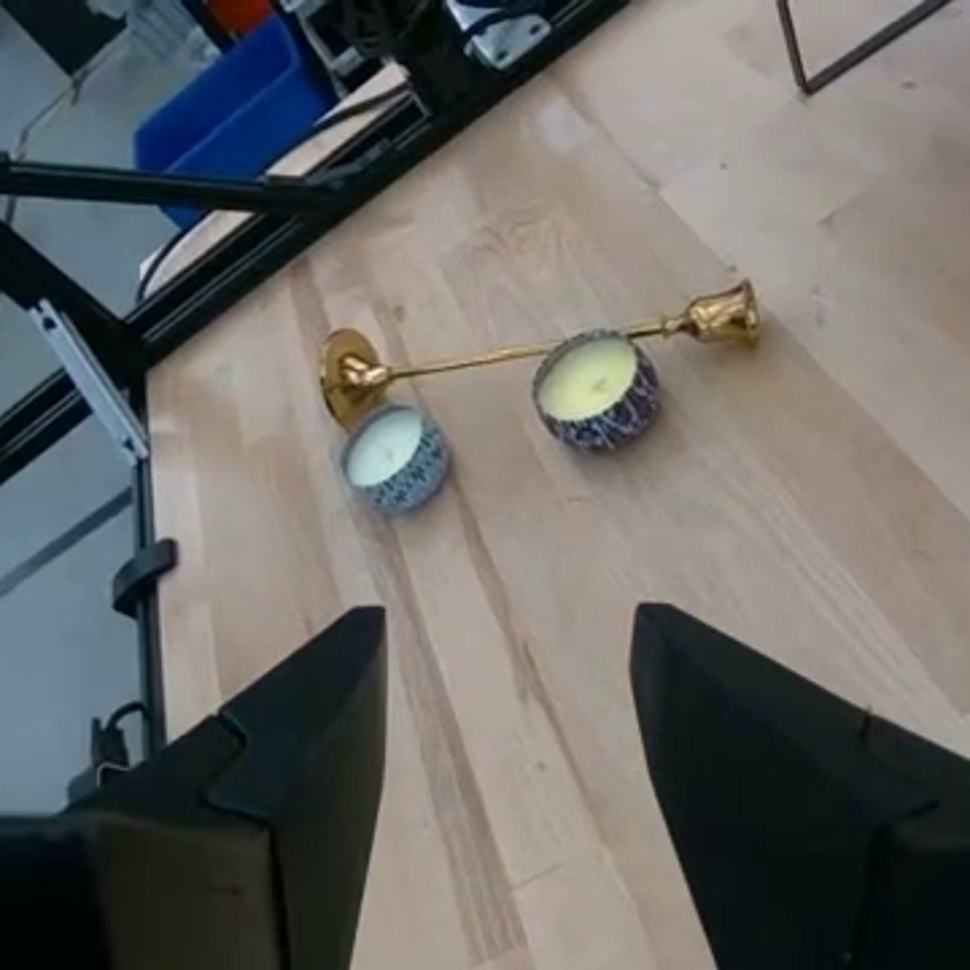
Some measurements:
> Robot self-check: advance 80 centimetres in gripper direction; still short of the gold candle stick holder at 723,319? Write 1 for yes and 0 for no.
0
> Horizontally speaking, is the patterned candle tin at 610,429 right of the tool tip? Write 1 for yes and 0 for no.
1
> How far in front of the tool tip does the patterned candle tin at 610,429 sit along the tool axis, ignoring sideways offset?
Approximately 0.32 metres
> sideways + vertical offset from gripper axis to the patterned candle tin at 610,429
0.08 metres to the right and 0.07 metres down
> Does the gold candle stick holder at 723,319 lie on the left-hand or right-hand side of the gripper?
Right
